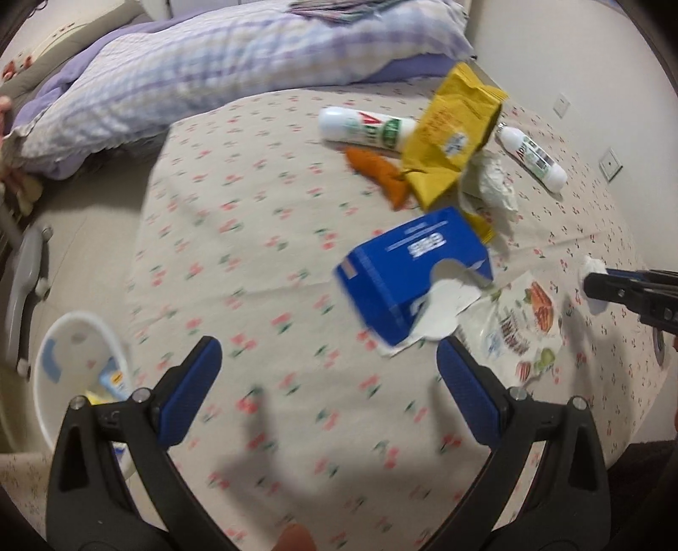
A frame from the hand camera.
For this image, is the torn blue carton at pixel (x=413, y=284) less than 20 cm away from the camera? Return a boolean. true
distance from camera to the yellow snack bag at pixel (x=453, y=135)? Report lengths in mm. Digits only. 169
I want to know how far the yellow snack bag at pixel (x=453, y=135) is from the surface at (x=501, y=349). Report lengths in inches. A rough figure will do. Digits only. 6
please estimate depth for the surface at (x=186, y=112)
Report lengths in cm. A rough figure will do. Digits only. 38
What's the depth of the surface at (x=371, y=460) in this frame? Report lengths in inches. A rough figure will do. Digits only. 5
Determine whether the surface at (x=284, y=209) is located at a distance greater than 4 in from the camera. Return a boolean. true
